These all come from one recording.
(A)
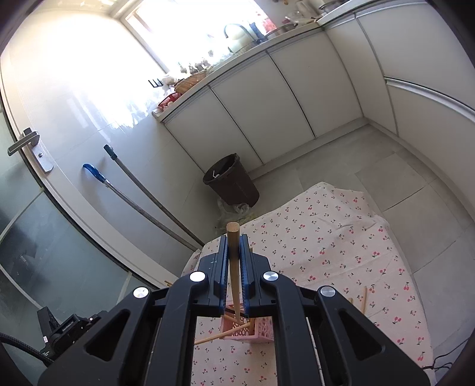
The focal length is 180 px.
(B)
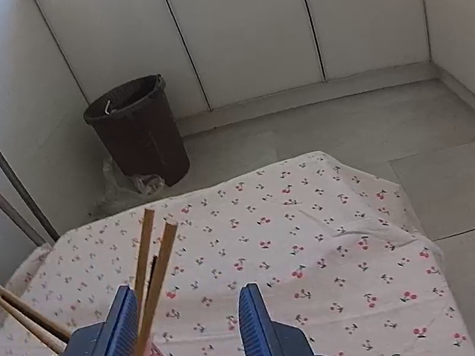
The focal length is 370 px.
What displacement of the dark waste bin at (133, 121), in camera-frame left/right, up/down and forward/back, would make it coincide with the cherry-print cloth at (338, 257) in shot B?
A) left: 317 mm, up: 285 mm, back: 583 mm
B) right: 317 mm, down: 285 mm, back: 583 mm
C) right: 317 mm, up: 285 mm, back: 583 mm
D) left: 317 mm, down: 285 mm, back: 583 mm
B) right: 317 mm, down: 285 mm, back: 583 mm
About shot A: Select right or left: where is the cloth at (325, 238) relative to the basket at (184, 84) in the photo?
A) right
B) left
A) right
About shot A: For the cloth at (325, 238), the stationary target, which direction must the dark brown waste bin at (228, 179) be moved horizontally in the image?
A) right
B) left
A) right
